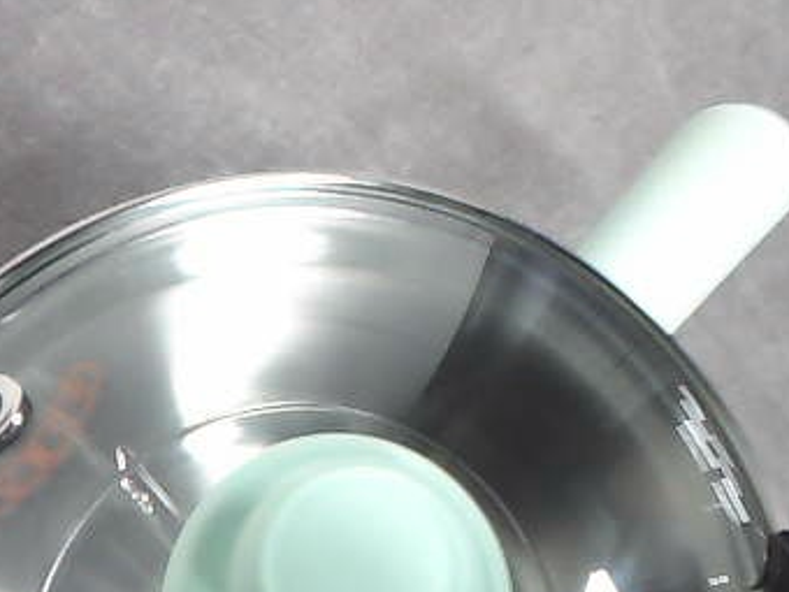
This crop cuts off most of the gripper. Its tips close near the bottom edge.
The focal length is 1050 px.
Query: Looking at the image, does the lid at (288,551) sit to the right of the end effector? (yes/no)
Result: no
